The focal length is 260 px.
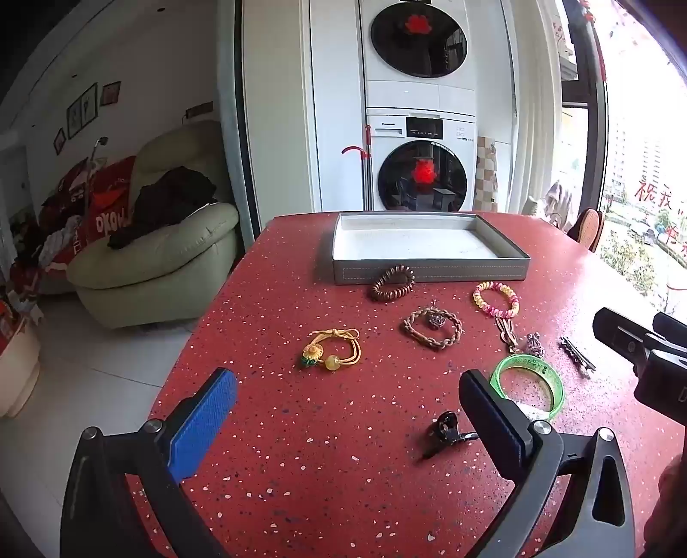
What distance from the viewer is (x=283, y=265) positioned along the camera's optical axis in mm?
417

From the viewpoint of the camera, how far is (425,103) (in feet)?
3.436

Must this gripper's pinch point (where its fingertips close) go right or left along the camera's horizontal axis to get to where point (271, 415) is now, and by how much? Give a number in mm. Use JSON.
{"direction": "left", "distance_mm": 61}

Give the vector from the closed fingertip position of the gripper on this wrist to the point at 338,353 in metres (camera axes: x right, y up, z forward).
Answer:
(-0.008, -0.023, 0.120)

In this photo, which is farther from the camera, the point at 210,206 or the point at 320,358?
the point at 210,206

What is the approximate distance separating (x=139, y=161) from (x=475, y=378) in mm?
1963

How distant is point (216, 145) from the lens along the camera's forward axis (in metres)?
1.226

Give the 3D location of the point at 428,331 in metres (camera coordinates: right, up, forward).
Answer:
(0.086, -0.039, 0.267)

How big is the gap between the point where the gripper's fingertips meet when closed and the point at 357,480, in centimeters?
9.2

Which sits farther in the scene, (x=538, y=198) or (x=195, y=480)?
(x=538, y=198)

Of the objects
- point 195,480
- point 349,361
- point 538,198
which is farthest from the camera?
point 538,198

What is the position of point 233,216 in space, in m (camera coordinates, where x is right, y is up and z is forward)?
(-0.506, 0.344, 1.081)

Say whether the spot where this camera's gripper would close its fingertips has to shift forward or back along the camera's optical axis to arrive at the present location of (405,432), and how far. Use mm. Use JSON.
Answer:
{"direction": "forward", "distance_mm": 45}

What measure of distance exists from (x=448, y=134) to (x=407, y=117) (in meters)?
0.234

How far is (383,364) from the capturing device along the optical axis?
23.5cm

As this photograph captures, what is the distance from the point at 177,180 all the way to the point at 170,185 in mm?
59

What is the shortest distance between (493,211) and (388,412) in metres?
1.583

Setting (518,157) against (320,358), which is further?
(518,157)

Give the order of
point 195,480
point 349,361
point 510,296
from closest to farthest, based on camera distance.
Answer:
point 195,480
point 349,361
point 510,296

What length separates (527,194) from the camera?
1090mm

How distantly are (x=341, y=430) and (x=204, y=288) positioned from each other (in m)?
0.964

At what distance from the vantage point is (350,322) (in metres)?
0.287

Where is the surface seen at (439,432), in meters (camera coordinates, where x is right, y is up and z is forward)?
(0.066, -0.098, 0.160)

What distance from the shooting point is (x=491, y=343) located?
24.4cm

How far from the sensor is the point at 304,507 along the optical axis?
13.0 cm

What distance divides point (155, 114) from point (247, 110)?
1490mm

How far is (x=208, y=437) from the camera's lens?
77 millimetres
